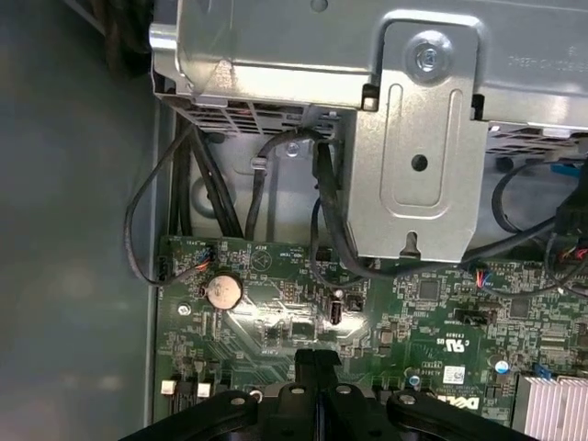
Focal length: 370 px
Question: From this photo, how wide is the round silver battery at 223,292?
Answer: about 2.1 centimetres

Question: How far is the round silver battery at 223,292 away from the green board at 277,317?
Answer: about 3.6 centimetres

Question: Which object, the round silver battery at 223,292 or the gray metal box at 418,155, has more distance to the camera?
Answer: the round silver battery

